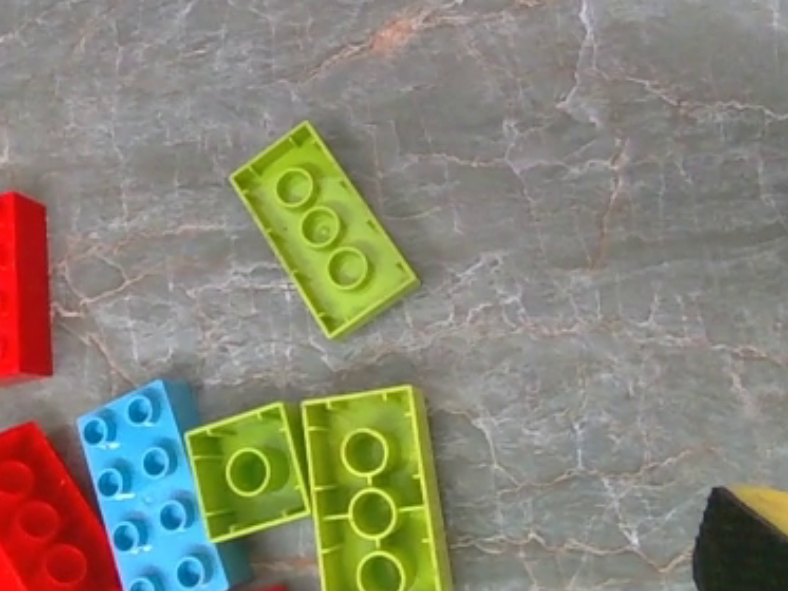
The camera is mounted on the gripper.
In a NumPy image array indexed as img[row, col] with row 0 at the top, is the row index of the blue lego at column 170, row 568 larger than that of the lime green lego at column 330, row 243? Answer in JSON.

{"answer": "yes"}

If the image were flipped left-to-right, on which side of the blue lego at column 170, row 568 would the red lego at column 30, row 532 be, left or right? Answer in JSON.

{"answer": "right"}

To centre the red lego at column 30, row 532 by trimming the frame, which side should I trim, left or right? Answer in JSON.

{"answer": "right"}

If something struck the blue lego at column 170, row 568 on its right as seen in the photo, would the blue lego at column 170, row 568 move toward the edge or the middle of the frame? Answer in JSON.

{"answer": "the edge"}

